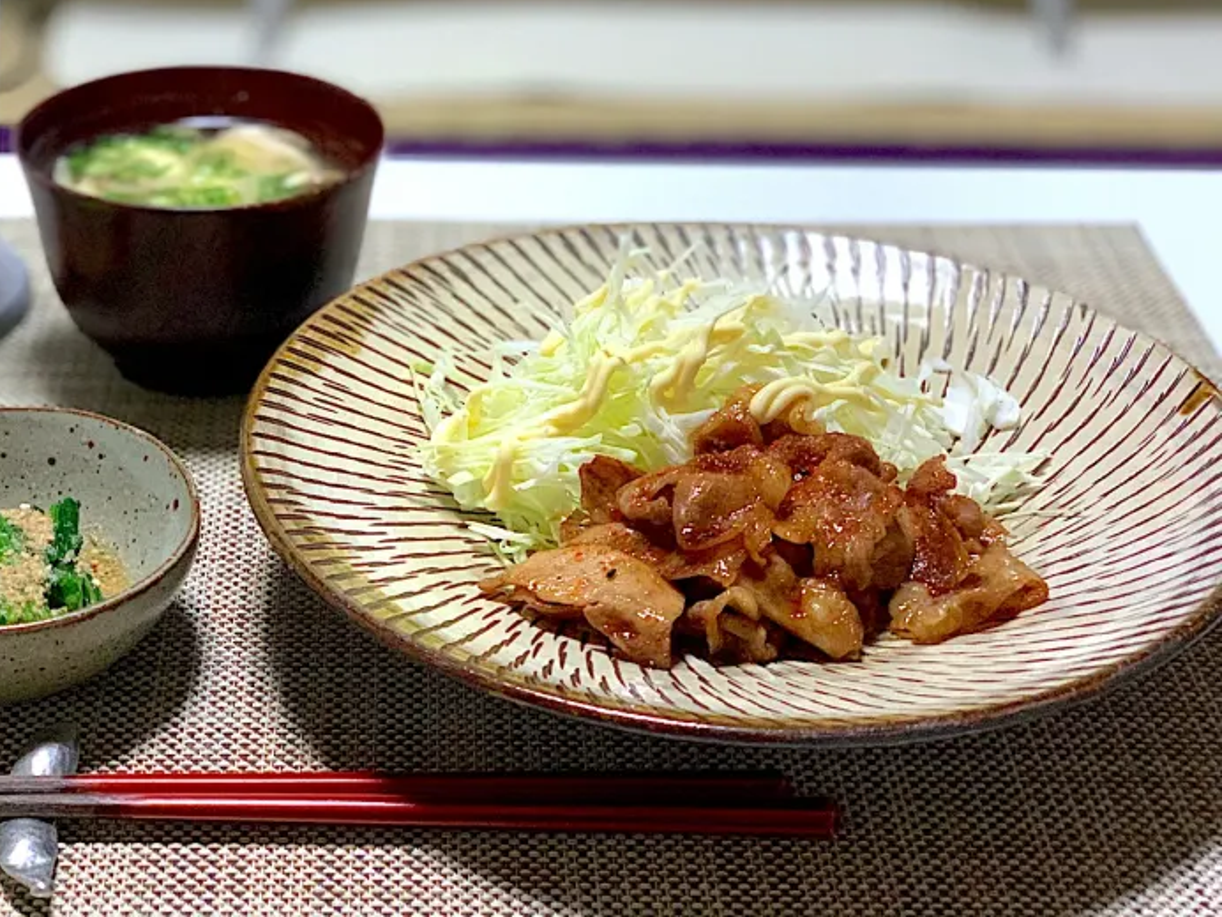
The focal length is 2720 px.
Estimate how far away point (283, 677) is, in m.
0.68
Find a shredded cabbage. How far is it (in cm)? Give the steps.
Position in the image: (680, 384)
Edge pixels: (421, 405), (1003, 389)
Apparent size = √((1003 - 421)² + (405 - 389)²) = 582 px
Actual size ≈ 15.2 cm
Depth = focal length · actual size / apparent size = 2720 · 15.2 / 582 = 71.0 cm
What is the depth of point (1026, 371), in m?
0.74
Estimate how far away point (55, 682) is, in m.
0.66
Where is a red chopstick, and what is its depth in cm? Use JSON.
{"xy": [385, 801], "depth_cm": 63.8}
